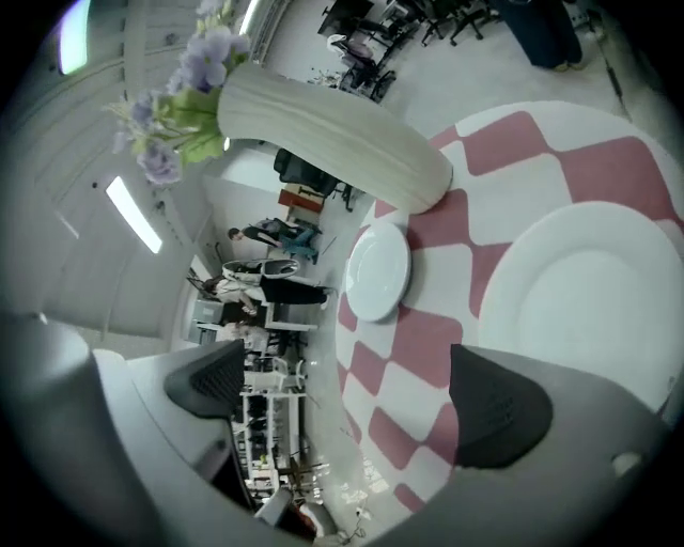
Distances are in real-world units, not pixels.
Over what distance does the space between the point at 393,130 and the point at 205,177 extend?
171.31 inches

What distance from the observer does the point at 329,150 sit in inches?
5.05

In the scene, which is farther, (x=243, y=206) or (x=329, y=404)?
(x=243, y=206)

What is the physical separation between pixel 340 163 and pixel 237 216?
15.038 ft

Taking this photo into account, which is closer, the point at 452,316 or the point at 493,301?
the point at 493,301

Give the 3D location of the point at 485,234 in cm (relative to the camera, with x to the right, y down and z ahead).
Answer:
(12.2, -2.8, 11.1)

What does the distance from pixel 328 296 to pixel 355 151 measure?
6.867ft

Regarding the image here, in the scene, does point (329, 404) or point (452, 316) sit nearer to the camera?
point (452, 316)

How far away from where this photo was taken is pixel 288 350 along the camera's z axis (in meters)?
2.888

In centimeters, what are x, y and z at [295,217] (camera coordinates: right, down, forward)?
(-101.1, -107.6, 331.4)

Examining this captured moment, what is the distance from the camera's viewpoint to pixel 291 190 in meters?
3.187

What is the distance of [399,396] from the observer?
6.05 inches

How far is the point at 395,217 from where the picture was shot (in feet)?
0.755

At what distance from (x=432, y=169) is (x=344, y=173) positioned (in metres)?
0.090

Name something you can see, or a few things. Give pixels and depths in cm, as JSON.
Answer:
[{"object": "round tabletop", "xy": [428, 342], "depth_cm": 14.4}, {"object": "pale ribbed vase", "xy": [331, 134], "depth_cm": 11.5}]

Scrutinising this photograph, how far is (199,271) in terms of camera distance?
12.008 ft

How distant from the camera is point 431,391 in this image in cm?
12.3

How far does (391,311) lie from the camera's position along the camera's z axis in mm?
202
